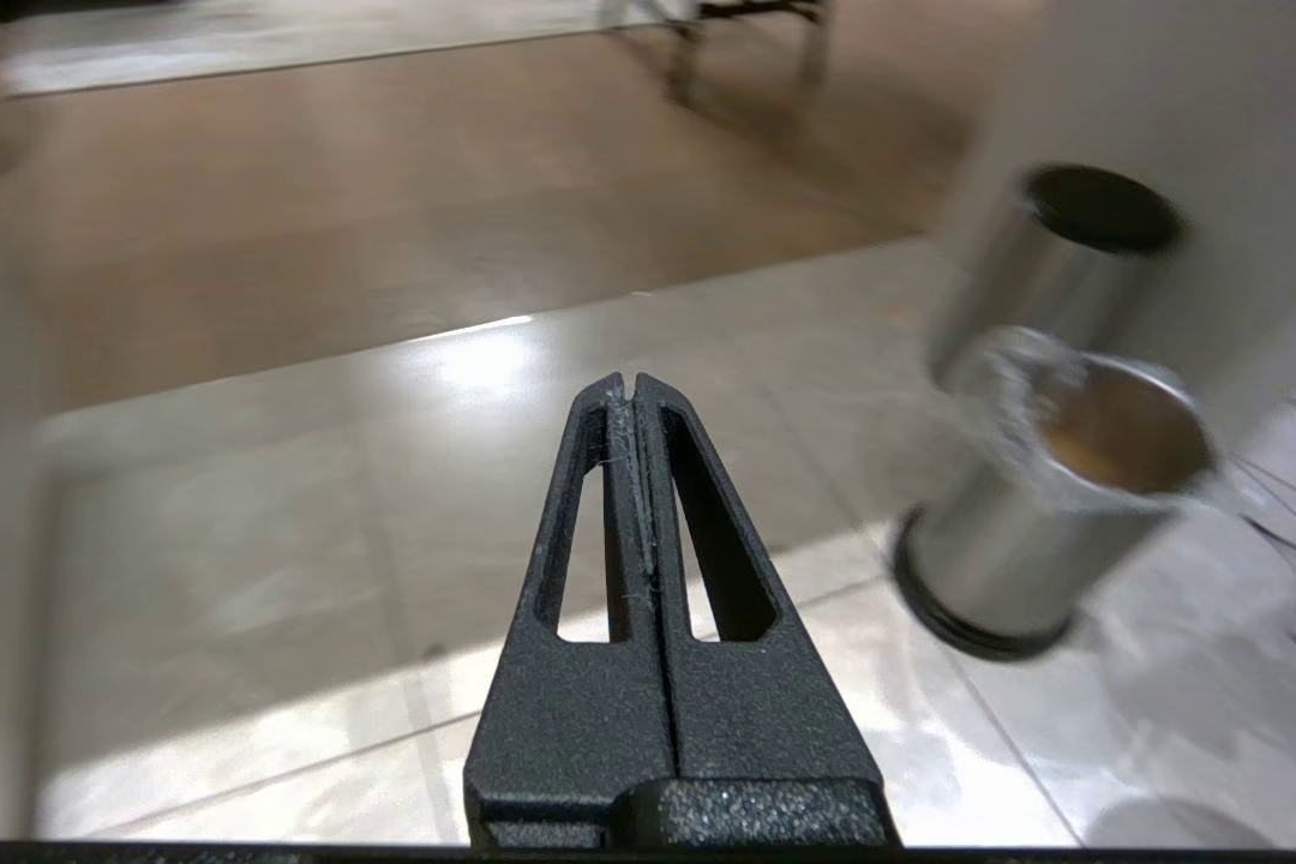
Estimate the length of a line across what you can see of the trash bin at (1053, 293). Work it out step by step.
Physical size ~ 18.3 cm
Edges: (986, 251), (1105, 325)
Size in the image = sqrt((1105 - 986)**2 + (325 - 251)**2) = 140 px
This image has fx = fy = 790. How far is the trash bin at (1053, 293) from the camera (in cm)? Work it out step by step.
Depth = focal length * physical size / size in the image = 790 * 18.3 / 140 = 103.3 cm
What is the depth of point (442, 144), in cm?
172.1
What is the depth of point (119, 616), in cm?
94.1
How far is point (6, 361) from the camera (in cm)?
90.7
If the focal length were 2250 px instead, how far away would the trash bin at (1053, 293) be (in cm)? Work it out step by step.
Depth = focal length * physical size / size in the image = 2250 * 18.3 / 140 = 294.1 cm
